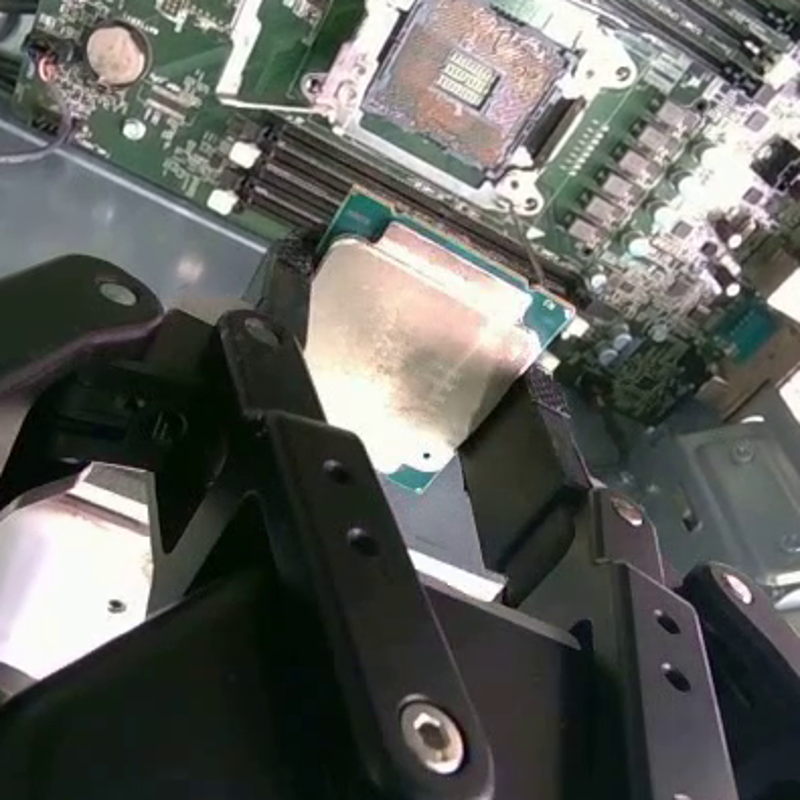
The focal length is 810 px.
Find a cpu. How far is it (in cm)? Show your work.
Position in the image: (422, 361)
Opposite edges: (315, 269), (495, 404)
Size in pixels = √((495 − 315)² + (404 − 269)²) = 225 px
Physical size ≈ 4.3 cm
Depth = focal length × physical size ÷ size in pixels = 810 × 4.3 ÷ 225 = 15.5 cm
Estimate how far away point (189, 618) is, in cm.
7.4
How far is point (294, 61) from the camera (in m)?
0.28
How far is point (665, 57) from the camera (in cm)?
27.8
